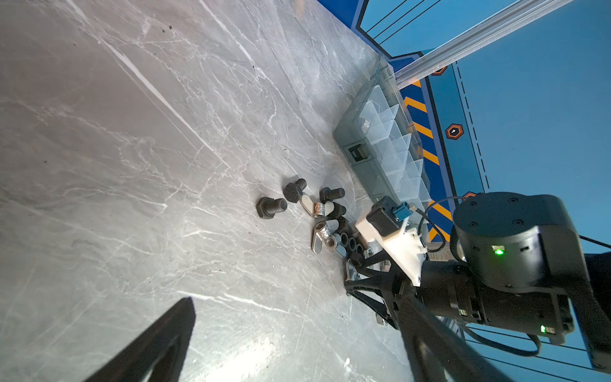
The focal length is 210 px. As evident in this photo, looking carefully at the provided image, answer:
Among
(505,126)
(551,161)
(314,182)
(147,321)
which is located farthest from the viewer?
(505,126)

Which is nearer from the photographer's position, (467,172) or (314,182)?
(314,182)

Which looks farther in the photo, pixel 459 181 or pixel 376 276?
pixel 459 181

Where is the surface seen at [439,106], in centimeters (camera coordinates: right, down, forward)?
(44.7, -23.7, 67.2)

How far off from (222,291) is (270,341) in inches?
3.02

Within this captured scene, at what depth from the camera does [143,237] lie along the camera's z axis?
0.165 meters

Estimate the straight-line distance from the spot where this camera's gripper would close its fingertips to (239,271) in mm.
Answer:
135

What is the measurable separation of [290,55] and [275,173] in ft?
0.611

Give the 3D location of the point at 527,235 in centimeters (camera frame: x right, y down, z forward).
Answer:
(17.2, 3.4, 16.0)

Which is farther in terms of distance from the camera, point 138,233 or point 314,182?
point 314,182

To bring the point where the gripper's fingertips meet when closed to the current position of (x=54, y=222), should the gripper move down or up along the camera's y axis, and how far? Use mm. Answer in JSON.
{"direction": "up", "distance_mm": 30}

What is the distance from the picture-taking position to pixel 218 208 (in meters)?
0.209

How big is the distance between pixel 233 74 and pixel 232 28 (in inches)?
2.37

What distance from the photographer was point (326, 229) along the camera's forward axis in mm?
291

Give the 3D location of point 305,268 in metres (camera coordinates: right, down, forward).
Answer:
(0.009, 0.097, 0.273)

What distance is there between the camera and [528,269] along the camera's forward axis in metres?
0.168

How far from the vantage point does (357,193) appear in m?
0.395

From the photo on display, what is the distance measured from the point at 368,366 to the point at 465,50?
2.528ft

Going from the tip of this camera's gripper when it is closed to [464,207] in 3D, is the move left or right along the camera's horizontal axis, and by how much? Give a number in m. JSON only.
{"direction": "right", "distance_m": 0.161}

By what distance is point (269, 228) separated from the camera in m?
0.246

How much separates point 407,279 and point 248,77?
0.296 m

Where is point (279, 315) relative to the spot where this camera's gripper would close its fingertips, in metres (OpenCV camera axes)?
(-0.019, 0.081, 0.141)

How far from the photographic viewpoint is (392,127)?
434mm

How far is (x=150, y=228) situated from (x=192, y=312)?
4.17 inches

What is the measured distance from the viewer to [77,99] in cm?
15.3

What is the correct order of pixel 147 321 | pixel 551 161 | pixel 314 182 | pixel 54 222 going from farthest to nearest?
pixel 551 161, pixel 314 182, pixel 147 321, pixel 54 222

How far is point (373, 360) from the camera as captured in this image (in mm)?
339
